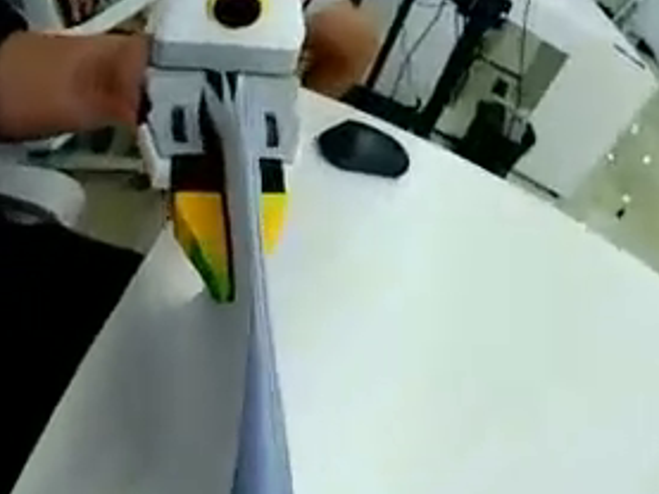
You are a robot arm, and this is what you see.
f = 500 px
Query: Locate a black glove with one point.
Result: I can't tell, because I don't see any black glove.
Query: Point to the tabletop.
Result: [543, 385]
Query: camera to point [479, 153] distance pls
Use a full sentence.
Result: The estimated depth of point [479, 153] from the camera is 1.833 m.
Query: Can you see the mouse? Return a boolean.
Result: True
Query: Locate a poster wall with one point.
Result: No poster wall in view, so I can't say.
